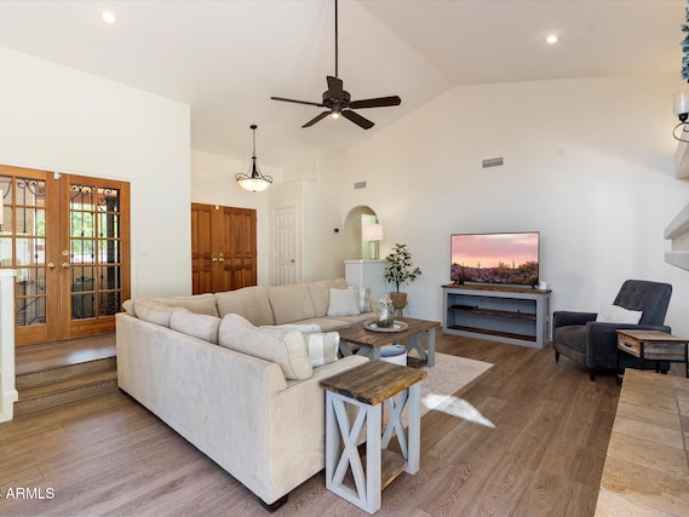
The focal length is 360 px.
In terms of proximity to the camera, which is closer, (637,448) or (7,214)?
(637,448)

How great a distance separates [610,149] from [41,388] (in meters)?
6.75

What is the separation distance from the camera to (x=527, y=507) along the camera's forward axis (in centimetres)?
183

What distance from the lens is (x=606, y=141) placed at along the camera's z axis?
4.63 metres

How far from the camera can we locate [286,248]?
280 inches

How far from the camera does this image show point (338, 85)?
344 cm

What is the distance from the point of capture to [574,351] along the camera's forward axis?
3724 millimetres

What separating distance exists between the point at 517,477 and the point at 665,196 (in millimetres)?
4180

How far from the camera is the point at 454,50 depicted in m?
4.45

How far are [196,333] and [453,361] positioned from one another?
2965 millimetres

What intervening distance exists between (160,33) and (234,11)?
0.82 meters

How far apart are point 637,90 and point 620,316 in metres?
2.93

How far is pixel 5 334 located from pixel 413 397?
319cm

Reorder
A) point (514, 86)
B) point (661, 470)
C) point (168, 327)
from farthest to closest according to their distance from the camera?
point (514, 86) > point (168, 327) > point (661, 470)

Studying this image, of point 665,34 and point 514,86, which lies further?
point 514,86

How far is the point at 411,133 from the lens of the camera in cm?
641

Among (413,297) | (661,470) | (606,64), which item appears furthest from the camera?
(413,297)

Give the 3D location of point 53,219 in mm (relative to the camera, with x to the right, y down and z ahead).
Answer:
(-3291, -439, 4174)

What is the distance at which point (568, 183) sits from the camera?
4928mm

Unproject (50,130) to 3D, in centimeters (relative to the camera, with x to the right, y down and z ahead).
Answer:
(-324, -141, 406)

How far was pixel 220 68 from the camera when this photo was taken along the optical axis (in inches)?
175

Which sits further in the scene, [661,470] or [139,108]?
[139,108]

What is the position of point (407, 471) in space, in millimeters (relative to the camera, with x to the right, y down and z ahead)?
(374, 1259, 2111)
